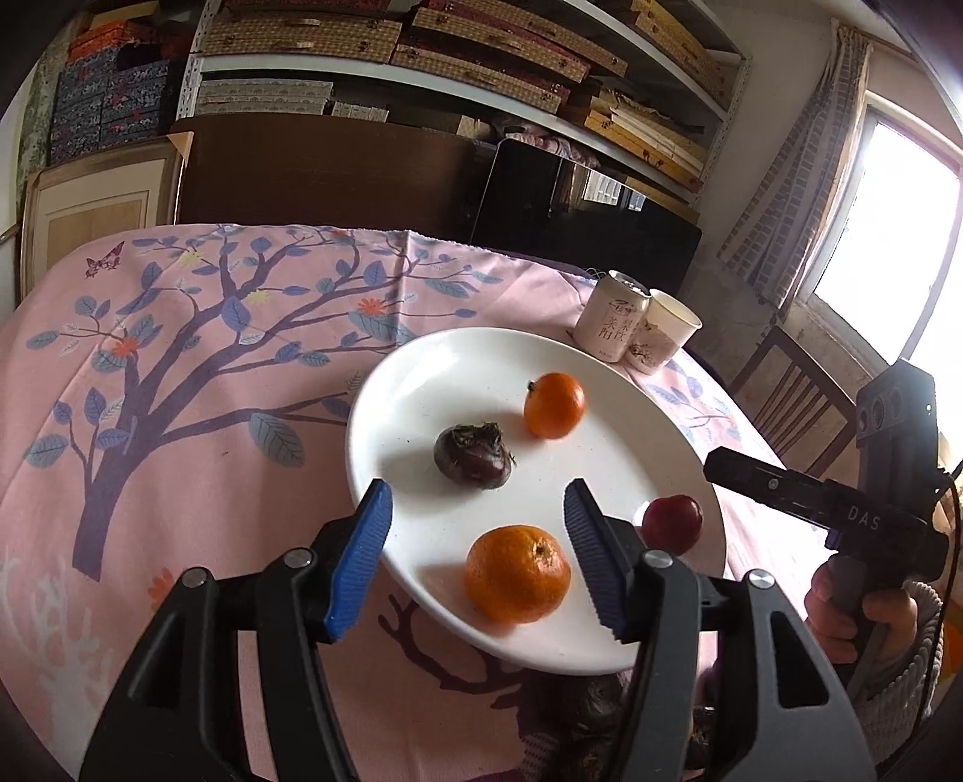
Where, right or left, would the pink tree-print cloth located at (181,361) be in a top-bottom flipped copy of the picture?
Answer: left
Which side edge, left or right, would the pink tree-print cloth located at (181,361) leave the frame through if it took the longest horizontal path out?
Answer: right
